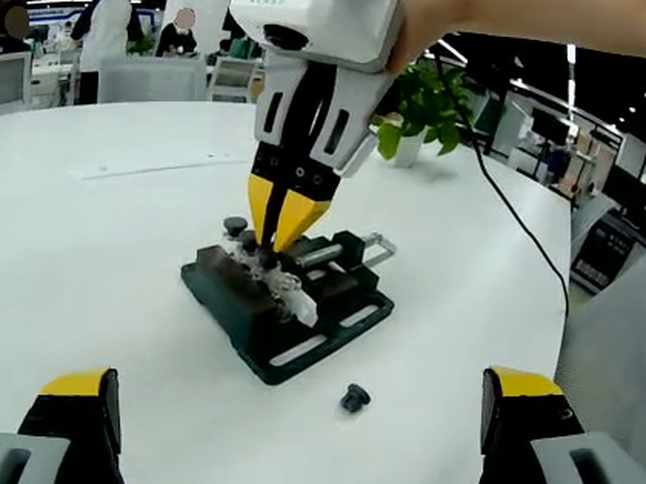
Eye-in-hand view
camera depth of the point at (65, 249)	24.6 cm.
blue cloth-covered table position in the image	Not in frame.
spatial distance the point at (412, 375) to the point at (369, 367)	3.7 cm.
